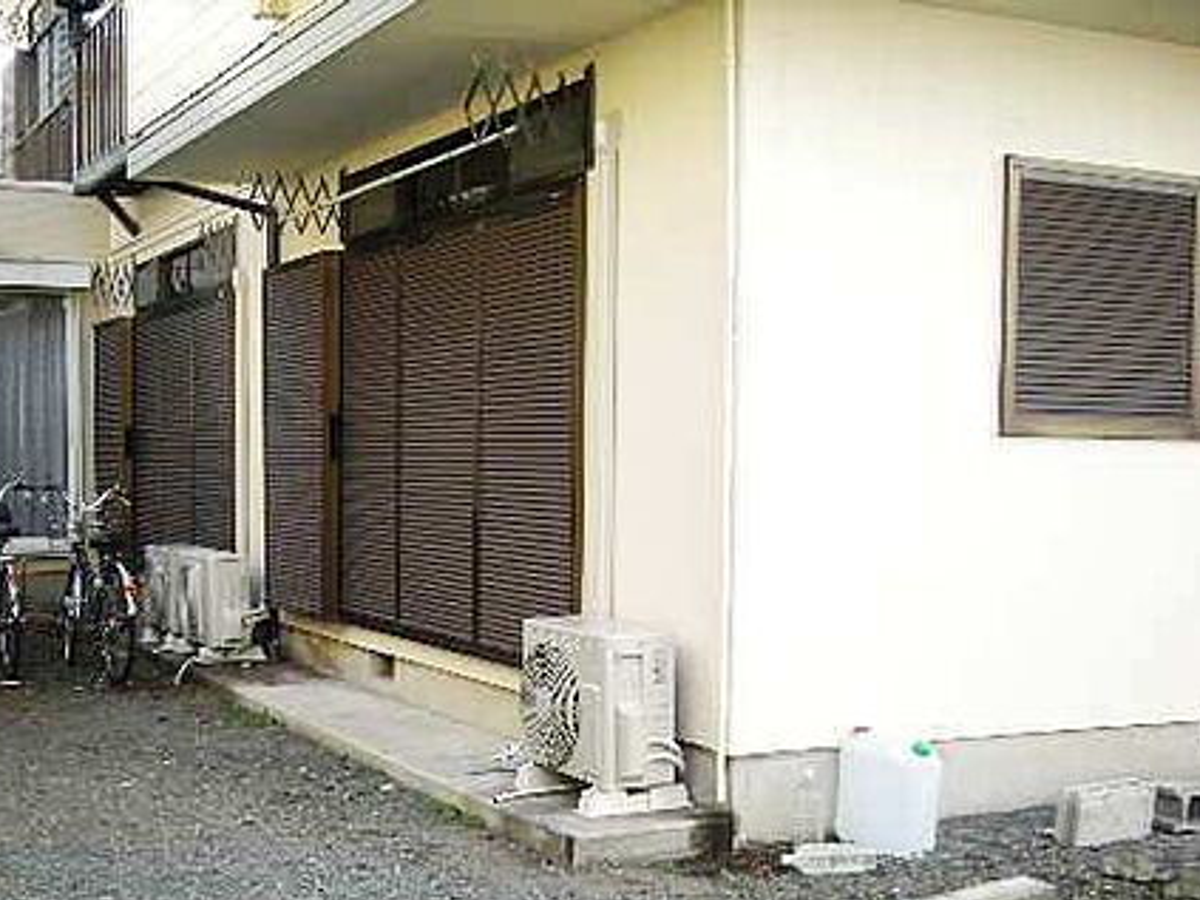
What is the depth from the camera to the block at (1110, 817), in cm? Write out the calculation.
Edge pixels: (1053, 819), (1155, 808)
Actual size parallel to the image plane ≈ 35.4 cm
Size in pixels = √((1155 - 1053)² + (819 - 808)²) = 103 px
Focal length ≈ 1720 px
Distance from the camera = focal length · actual size / size in pixels = 1720 · 35.4 / 103 = 591.1 cm
